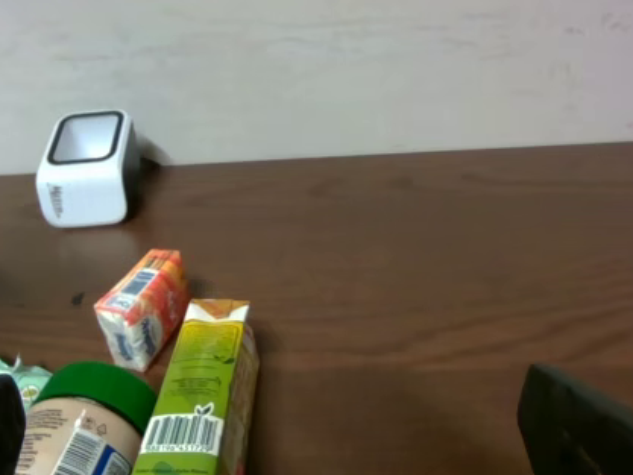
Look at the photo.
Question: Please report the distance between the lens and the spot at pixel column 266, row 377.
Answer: 31.5 cm

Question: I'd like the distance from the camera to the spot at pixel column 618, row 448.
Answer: 7.4 cm

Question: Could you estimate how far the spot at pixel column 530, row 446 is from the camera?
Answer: 9.6 cm

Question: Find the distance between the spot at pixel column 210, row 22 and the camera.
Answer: 52.6 cm

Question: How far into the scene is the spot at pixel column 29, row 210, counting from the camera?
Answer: 52.0 cm

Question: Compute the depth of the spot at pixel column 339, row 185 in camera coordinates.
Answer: 54.6 cm

